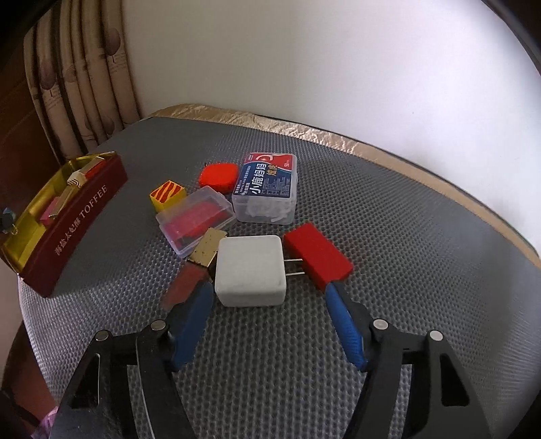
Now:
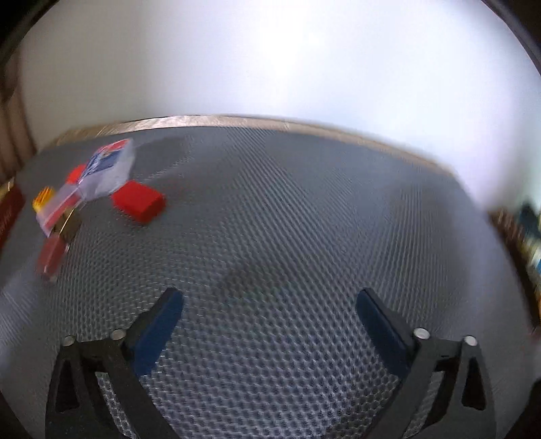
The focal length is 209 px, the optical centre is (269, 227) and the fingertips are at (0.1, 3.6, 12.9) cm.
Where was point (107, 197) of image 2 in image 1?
[267, 225]
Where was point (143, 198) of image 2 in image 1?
[328, 261]
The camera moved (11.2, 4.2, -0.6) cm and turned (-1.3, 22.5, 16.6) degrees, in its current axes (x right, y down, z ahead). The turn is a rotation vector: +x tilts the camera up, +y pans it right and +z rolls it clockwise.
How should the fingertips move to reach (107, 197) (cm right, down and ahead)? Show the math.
Same point in image 1: (267, 225)
Lens distortion: too large to triangulate
Depth by eye ≈ 19.2 cm
Right of the camera ≈ -19.2 cm
Down from the camera ≈ -3.6 cm
From the fingertips = (right, down, depth) − fingertips = (-19.2, -3.6, 19.2) − (0.1, 3.6, 12.9) = (-19.3, -7.2, 6.3) cm
Is that point where the fingertips would close? no
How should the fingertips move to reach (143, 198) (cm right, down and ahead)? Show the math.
Same point in image 1: (328, 261)
Lens distortion: too large to triangulate
Depth by eye ≈ 18.0 cm
Right of the camera ≈ -12.5 cm
Down from the camera ≈ -2.9 cm
From the fingertips = (right, down, depth) − fingertips = (-12.5, -2.9, 18.0) − (0.1, 3.6, 12.9) = (-12.6, -6.5, 5.1) cm
Is that point where the fingertips would close? no
